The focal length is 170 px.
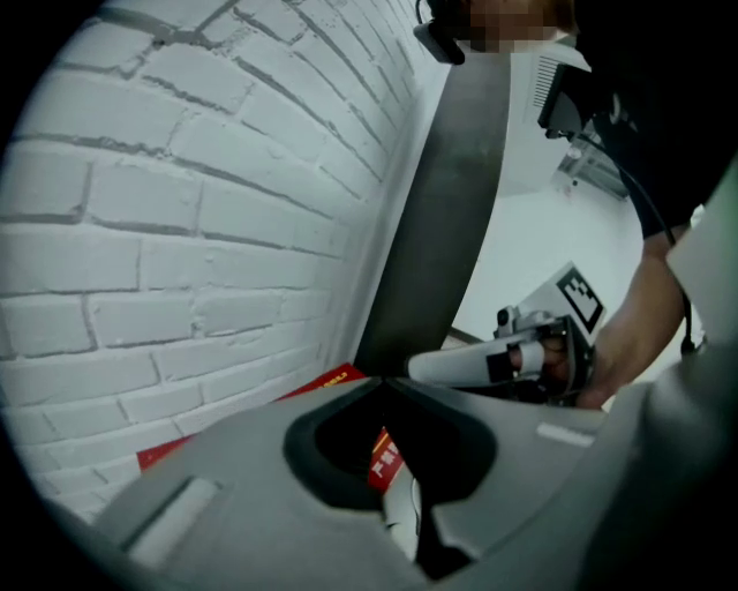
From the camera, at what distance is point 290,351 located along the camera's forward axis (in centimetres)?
31.3

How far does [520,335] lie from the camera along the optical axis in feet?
0.342

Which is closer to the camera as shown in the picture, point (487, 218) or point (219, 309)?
point (219, 309)

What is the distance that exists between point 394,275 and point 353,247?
0.407ft

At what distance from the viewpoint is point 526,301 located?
0.469ft

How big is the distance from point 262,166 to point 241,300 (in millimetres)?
168

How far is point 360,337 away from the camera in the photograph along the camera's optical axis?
47.2 centimetres

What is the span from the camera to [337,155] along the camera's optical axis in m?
0.227

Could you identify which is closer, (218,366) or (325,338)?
(218,366)

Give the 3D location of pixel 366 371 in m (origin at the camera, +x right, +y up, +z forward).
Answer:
(-0.018, -0.219, 0.472)

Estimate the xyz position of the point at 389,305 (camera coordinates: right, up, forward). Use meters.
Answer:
(0.042, -0.027, 0.428)

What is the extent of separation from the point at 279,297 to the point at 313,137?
0.236 m

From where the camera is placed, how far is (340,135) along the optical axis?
0.696 ft

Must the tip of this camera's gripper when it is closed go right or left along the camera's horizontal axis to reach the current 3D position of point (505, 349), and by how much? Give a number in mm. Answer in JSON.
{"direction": "right", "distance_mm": 86}

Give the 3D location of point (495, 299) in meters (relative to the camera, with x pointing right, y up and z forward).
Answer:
(1.977, -0.081, 2.464)

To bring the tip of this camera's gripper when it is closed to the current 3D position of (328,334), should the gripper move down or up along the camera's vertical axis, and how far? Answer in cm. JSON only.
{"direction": "down", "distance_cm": 4.1}

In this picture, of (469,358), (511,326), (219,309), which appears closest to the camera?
(469,358)

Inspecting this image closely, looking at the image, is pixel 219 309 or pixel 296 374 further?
pixel 296 374

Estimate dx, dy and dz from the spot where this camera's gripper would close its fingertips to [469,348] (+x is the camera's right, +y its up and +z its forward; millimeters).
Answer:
(61, 16, 1)

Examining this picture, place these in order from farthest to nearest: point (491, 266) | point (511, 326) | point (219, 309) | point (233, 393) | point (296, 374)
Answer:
point (491, 266) > point (296, 374) > point (233, 393) > point (219, 309) > point (511, 326)

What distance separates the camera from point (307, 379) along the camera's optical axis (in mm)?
394

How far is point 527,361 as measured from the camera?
96mm

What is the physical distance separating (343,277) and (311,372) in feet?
0.816

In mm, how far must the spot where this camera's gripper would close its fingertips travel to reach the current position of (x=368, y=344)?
362

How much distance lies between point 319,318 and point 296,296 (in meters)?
0.088

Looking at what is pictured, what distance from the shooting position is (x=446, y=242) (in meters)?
0.355

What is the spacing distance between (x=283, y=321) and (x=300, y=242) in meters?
0.134
